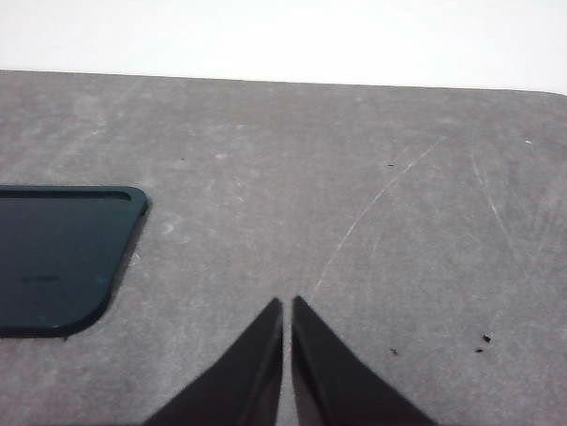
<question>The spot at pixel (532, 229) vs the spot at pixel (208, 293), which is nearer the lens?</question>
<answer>The spot at pixel (208, 293).</answer>
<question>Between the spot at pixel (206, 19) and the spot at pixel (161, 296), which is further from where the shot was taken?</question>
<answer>The spot at pixel (206, 19).</answer>
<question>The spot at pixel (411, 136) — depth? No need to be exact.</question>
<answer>52 centimeters.</answer>
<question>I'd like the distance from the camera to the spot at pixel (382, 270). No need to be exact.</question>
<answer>31 centimeters.</answer>
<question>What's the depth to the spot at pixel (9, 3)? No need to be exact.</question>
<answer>61 centimeters.</answer>
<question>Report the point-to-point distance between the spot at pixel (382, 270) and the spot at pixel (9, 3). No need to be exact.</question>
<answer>65 centimeters.</answer>
